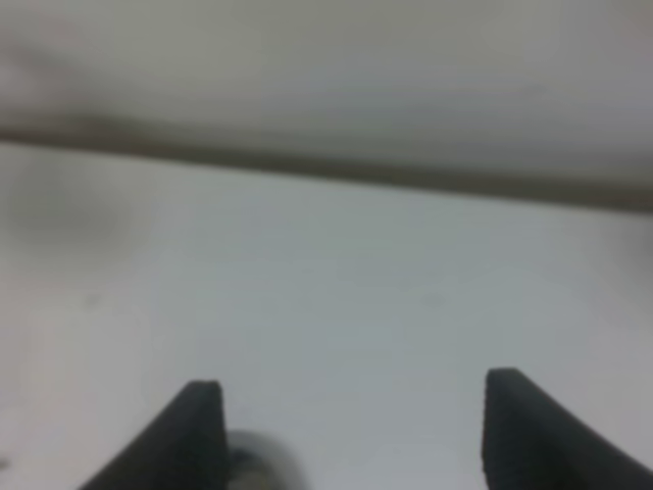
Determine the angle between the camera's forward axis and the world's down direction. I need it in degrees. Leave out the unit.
35
